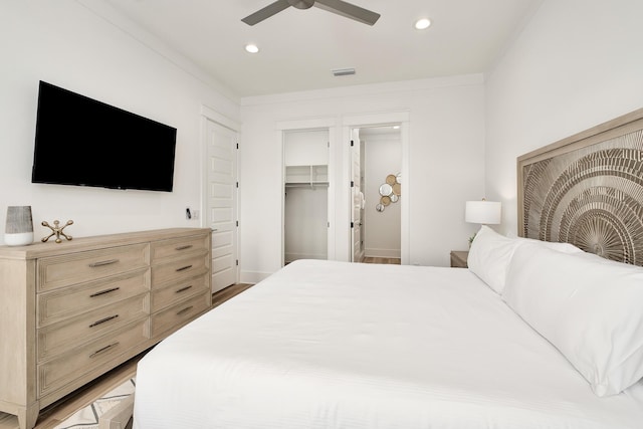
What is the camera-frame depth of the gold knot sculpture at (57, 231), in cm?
191.5
